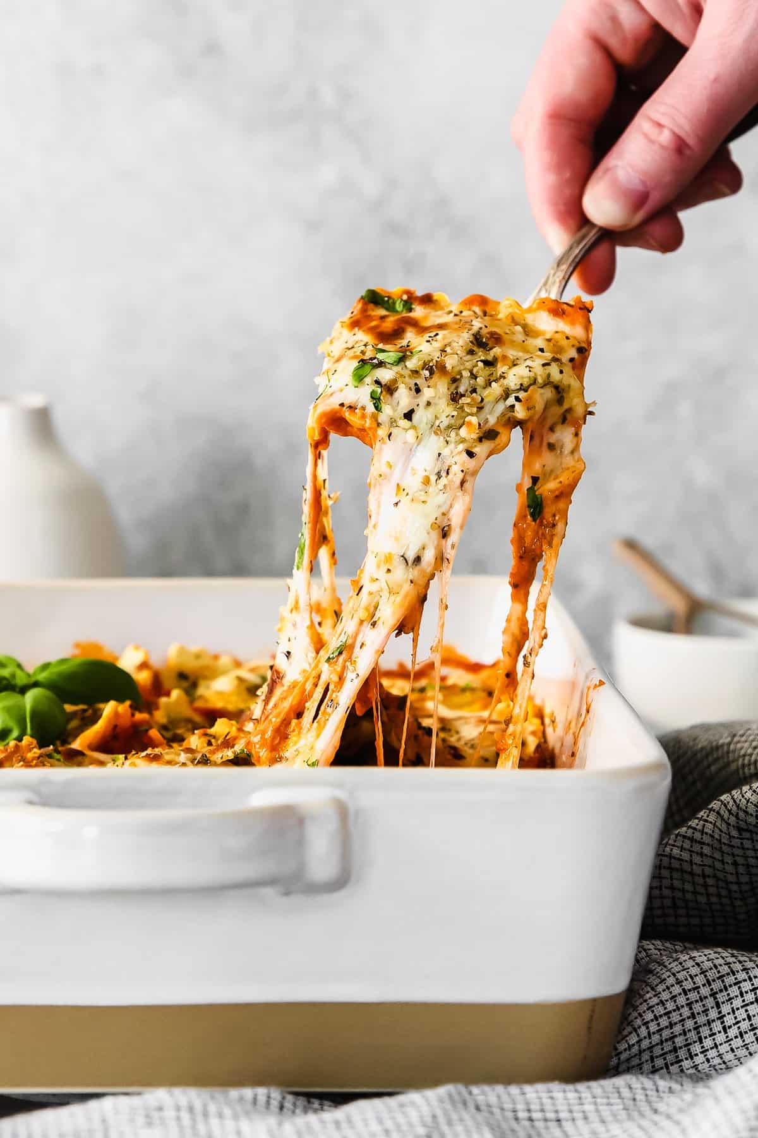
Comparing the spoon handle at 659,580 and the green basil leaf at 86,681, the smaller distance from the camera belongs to the green basil leaf.
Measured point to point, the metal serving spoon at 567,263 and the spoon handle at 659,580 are 34 centimeters apart.
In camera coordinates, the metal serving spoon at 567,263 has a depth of 66 centimeters.
